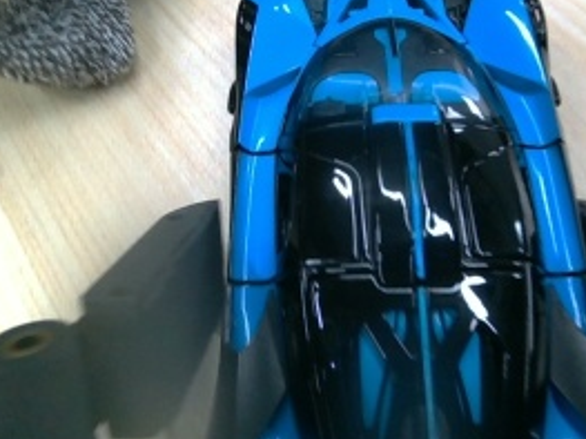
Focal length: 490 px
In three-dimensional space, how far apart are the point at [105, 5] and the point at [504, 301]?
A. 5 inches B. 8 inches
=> A
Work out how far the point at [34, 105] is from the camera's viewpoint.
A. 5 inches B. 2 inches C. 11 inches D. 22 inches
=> A
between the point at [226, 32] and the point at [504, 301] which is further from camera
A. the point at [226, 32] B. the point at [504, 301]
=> A
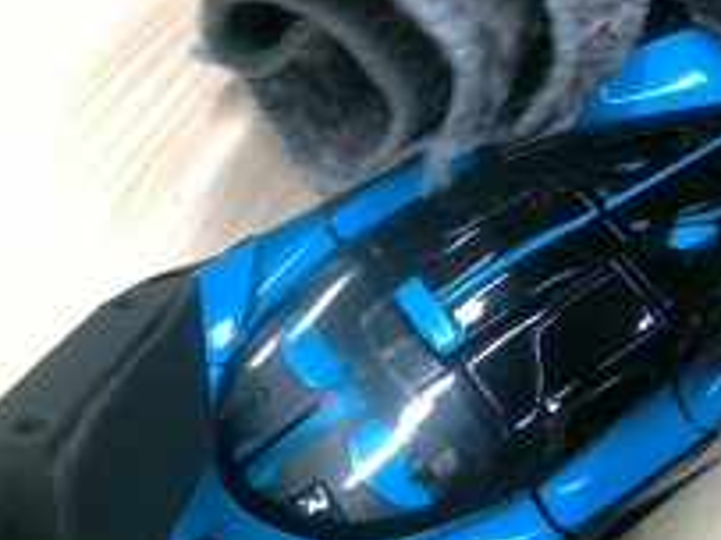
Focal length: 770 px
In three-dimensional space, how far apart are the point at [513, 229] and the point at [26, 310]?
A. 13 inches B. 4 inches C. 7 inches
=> B
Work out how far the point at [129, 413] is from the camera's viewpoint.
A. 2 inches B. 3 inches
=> B
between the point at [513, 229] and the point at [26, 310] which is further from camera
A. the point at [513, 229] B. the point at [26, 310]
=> B
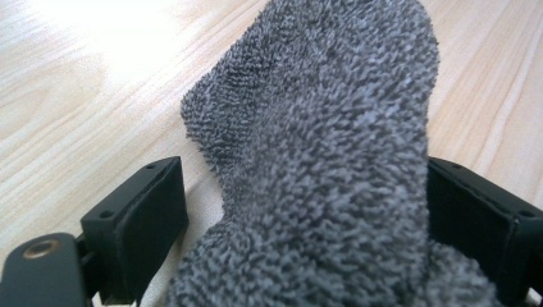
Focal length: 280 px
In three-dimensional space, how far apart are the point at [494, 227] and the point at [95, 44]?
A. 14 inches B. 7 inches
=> B
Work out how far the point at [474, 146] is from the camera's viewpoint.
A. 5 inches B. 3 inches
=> A
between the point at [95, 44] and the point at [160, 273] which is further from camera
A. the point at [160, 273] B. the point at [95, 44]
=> B
